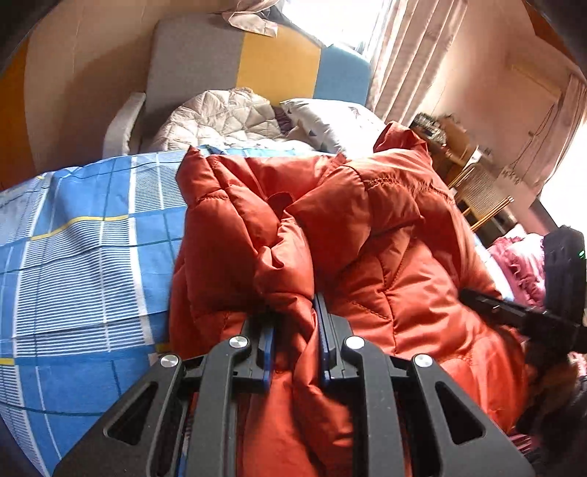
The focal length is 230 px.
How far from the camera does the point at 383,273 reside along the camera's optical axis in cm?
11.6

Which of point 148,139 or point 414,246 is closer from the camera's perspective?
point 414,246

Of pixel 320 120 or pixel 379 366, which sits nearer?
pixel 379 366

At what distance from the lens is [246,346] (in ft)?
0.242

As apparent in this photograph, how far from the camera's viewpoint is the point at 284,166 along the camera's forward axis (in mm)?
146

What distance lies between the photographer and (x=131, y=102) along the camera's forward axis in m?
0.484

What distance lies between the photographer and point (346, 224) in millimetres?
109

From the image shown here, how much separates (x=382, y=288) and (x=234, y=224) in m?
0.081

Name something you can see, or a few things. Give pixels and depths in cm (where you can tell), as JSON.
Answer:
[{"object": "white quilt", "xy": [224, 117], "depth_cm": 64.5}, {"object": "curtain", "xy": [411, 55]}, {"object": "pillow", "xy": [330, 117], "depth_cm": 69.3}, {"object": "orange puffer jacket", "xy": [367, 228], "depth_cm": 11.4}]

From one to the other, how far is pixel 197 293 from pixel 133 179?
0.860ft

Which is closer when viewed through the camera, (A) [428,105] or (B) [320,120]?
(B) [320,120]

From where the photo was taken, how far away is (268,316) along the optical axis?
3.76 inches

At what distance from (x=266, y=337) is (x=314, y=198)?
7.0 centimetres

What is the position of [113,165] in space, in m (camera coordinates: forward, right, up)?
(0.258, -0.290, 0.129)

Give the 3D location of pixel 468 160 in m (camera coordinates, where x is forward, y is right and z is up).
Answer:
(1.451, 1.553, 0.762)

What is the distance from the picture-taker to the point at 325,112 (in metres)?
0.699

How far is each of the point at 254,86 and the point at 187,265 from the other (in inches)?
37.83

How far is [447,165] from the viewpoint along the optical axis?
1446 millimetres
